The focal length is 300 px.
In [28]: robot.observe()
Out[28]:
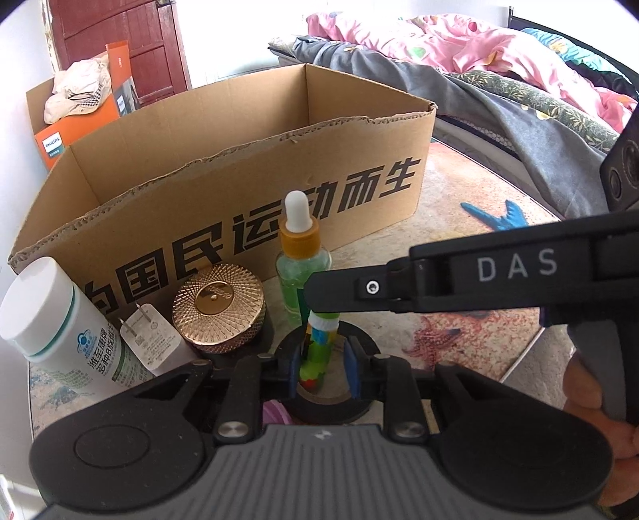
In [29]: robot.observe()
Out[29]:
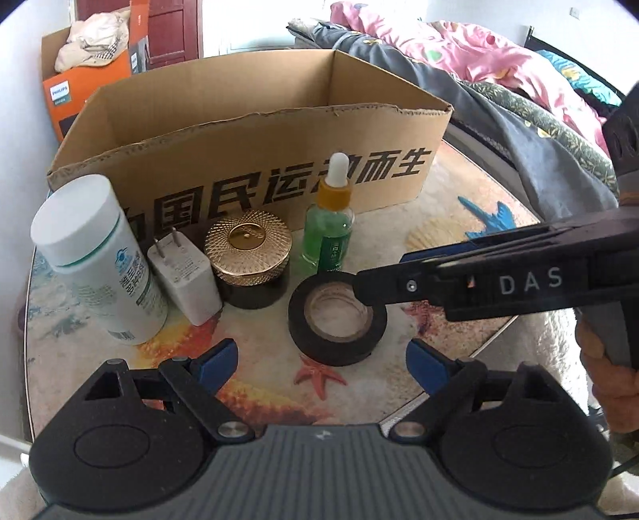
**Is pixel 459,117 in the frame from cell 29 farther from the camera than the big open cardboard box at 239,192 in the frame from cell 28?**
Yes

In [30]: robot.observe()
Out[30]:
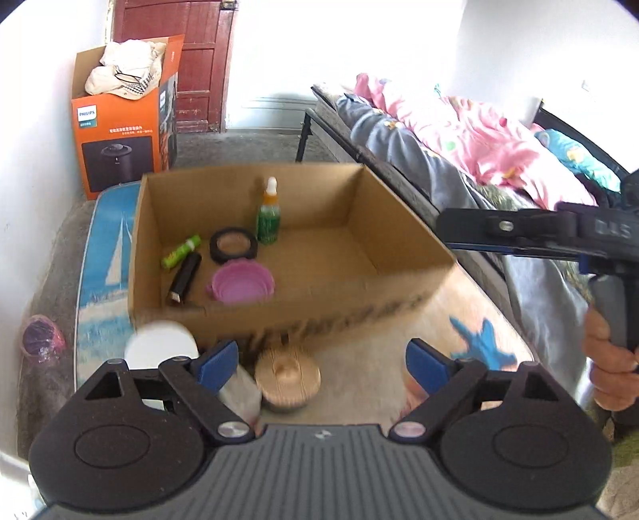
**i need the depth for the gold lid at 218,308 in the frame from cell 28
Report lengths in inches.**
6.3 in

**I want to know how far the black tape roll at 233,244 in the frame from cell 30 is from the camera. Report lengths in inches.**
15.5 in

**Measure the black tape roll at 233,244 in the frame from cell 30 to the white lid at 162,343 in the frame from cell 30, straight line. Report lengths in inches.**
9.4 in

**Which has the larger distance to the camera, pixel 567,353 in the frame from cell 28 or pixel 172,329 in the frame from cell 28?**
Pixel 567,353 in the frame from cell 28

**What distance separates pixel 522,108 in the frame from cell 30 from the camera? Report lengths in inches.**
72.2 in

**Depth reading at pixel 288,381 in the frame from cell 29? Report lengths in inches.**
7.0 in

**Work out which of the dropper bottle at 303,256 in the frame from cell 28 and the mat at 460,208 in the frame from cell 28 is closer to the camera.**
The dropper bottle

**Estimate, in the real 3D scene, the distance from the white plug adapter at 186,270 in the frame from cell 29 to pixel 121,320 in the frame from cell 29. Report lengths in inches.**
2.1 in

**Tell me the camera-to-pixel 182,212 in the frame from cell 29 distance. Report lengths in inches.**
7.1 in

